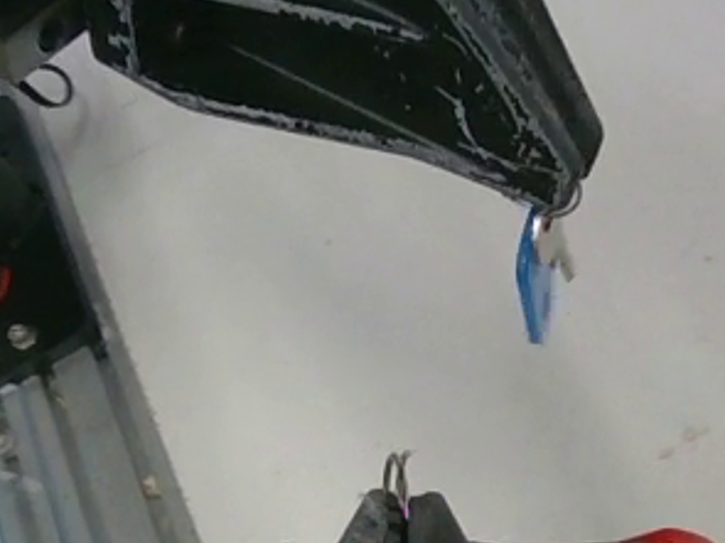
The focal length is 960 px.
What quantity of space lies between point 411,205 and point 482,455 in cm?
13.9

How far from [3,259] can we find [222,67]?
1.278 feet

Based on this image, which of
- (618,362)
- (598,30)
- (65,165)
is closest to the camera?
(618,362)

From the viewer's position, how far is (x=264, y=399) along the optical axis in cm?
44.1

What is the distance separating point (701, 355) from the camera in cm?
38.6

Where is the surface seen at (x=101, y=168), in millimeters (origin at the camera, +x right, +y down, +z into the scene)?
(-145, -56, 557)

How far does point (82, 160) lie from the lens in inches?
22.26

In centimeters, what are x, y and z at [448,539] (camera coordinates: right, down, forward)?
(1.1, 3.4, 11.6)

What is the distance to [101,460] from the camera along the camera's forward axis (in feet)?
1.483

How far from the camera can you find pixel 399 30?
0.158 meters

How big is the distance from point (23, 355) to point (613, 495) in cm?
30.2

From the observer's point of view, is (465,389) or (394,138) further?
(465,389)

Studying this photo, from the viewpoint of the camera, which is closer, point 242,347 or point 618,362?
point 618,362

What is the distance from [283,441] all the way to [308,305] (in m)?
0.070

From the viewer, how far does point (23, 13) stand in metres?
0.166

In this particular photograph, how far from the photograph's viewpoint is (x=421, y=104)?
169 mm

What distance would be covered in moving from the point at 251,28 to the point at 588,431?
0.261m

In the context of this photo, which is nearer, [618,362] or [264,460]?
[618,362]

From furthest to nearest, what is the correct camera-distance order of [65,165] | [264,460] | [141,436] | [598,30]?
[65,165]
[598,30]
[141,436]
[264,460]

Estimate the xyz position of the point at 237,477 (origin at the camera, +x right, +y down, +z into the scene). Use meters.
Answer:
(-0.056, 0.092, 0.423)

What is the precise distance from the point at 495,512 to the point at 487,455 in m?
0.025

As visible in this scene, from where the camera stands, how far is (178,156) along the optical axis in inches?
21.35

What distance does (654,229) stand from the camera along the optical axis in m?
0.425
